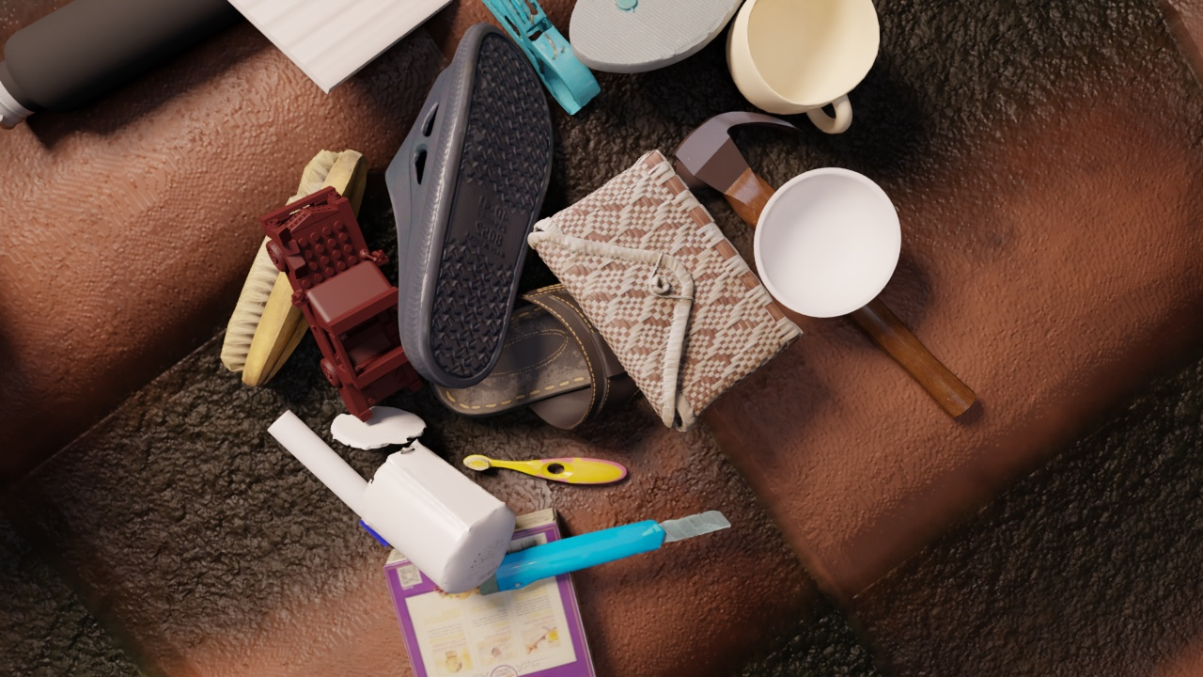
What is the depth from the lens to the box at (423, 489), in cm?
66.4
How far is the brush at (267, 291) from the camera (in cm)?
65.5
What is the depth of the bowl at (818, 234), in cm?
65.9
